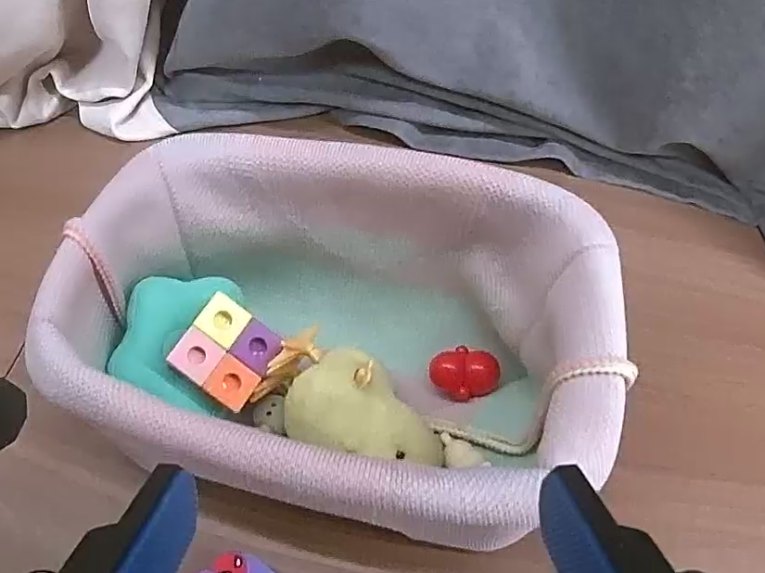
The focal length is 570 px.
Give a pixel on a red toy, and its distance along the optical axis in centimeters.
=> (x=465, y=374), 26.2 centimeters
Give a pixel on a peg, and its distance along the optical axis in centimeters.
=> This photo doesn't show any peg.
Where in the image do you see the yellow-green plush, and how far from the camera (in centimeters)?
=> (x=351, y=409), 22.3 centimeters
